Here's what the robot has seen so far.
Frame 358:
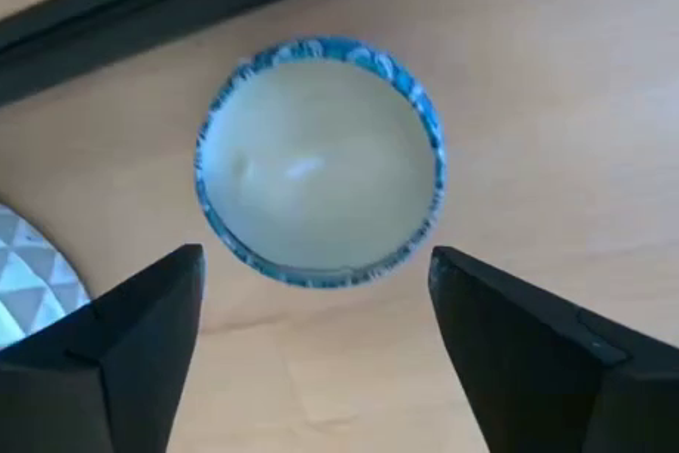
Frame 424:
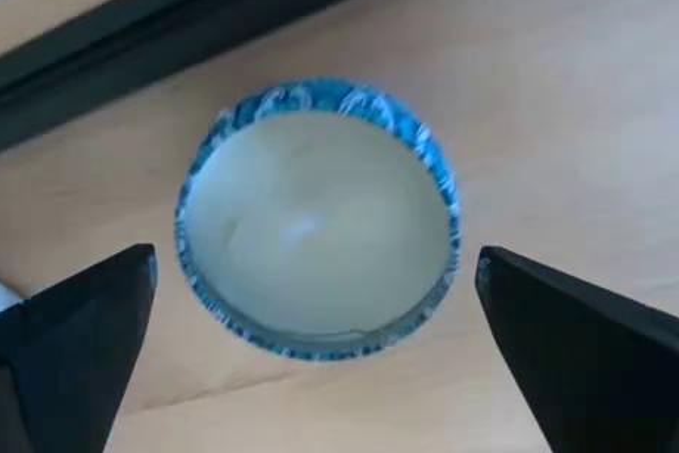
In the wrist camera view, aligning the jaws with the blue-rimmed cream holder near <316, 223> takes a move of 0.1 inches to the left and 0.5 inches up.
